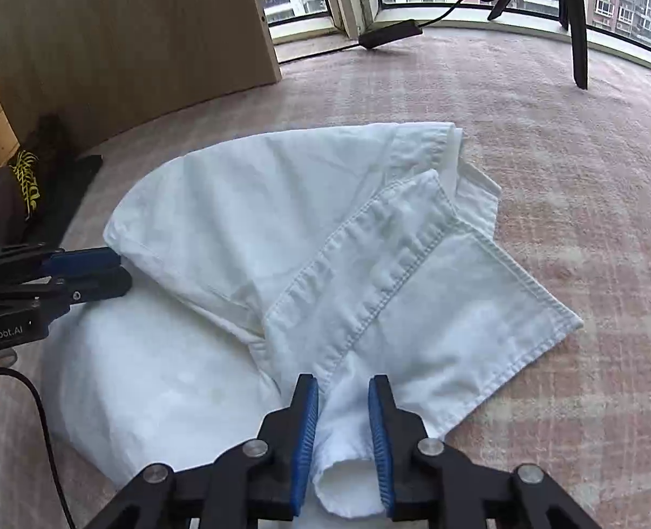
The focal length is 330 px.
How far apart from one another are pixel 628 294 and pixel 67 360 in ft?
1.075

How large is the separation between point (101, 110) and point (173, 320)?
16.13 inches

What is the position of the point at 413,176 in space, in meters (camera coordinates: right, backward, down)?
(0.035, -0.130, -0.036)

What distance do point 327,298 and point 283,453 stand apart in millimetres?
62

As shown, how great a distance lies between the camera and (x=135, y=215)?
0.569ft

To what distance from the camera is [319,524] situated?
8.9 centimetres

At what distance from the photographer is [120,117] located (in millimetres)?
370

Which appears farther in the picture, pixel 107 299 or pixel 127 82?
pixel 127 82

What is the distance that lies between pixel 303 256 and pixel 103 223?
9.70 inches

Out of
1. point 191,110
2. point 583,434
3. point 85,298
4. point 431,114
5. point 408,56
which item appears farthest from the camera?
point 191,110

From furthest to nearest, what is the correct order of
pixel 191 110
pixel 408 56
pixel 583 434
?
pixel 191 110 > pixel 408 56 > pixel 583 434

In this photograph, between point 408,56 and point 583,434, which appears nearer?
point 583,434

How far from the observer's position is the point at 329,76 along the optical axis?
29.2cm

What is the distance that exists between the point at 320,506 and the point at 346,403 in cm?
3.9

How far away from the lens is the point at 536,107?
0.682ft

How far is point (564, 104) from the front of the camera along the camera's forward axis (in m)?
0.205

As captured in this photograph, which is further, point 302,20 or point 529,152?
point 302,20

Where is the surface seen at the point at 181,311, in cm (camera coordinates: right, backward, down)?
(-7.5, -16.0, 2.3)

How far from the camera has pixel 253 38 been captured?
0.905 feet

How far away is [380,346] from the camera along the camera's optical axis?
11.1 cm

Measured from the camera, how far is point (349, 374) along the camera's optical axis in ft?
0.364

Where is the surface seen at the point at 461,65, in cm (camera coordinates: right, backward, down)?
(12.7, -26.1, -19.8)

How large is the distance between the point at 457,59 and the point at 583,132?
0.149 m
